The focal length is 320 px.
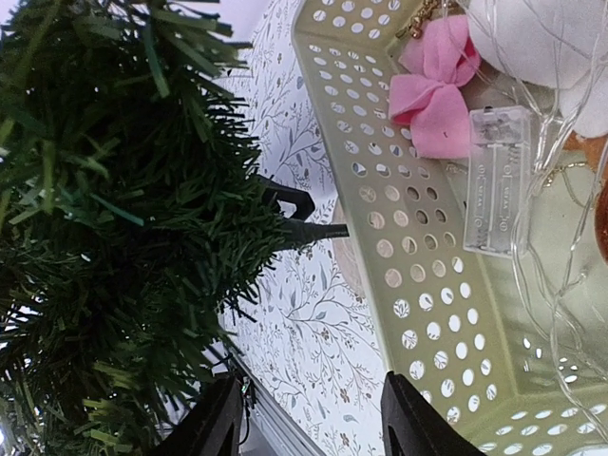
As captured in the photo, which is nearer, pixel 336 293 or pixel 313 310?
pixel 336 293

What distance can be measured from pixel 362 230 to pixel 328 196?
0.616 ft

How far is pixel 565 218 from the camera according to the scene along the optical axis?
122mm

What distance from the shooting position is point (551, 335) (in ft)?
0.42

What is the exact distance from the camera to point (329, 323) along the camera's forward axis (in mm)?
345

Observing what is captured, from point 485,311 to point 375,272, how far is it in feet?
0.25

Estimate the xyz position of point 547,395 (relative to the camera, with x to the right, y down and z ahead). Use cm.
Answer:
(12.9, 9.0, 12.3)

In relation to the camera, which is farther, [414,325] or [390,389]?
[414,325]

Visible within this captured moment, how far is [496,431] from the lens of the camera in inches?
4.53

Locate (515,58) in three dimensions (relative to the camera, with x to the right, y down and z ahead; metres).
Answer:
(0.099, -0.079, 0.116)

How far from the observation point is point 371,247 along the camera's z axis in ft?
0.49

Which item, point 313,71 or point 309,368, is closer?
point 313,71

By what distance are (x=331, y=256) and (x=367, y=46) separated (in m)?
0.21

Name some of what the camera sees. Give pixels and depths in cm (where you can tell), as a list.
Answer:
- clear battery box (494, 180)
- pink bow (432, 90): 16.6 cm
- basket (399, 247): 15.4 cm

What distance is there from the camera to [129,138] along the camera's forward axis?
7.1 cm

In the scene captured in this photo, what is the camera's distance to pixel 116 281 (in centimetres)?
10.7

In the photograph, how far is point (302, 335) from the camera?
1.344 ft

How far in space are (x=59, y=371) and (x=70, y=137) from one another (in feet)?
0.30
